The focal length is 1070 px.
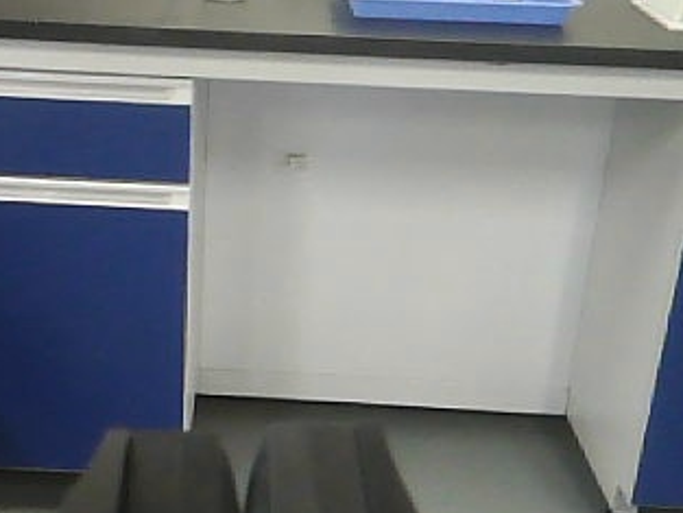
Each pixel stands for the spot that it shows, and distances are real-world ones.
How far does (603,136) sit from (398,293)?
1.400 ft

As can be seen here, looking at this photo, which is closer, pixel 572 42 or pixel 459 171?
pixel 572 42

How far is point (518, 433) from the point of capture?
1968 mm

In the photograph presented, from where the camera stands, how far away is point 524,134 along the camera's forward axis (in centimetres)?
179.8

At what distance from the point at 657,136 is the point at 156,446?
1575 millimetres

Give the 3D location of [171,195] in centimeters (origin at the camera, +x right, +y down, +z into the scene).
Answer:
(-22.9, -8.2, 144.0)

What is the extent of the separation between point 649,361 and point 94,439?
0.809m

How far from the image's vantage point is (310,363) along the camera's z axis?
194.2 centimetres

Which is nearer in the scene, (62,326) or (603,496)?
(62,326)

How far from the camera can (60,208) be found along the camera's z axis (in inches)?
56.68

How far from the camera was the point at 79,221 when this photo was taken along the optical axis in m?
1.448

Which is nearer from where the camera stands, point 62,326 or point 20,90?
point 20,90

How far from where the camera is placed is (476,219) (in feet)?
6.068

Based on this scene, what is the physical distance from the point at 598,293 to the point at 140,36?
0.890 meters

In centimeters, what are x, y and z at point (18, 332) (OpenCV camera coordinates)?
(-45.9, 11.0, 150.7)

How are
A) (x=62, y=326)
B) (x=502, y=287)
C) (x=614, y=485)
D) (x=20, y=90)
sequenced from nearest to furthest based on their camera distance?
(x=20, y=90), (x=62, y=326), (x=614, y=485), (x=502, y=287)

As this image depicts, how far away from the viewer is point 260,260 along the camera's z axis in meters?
1.862

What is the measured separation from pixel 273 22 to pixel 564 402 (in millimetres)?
948

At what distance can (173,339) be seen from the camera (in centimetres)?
152.6

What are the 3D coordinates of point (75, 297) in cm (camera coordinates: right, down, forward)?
(-37.3, 5.9, 149.1)

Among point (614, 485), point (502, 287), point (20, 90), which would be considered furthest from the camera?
point (502, 287)

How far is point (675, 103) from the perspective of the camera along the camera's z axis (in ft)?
5.032

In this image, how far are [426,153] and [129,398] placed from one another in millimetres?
635
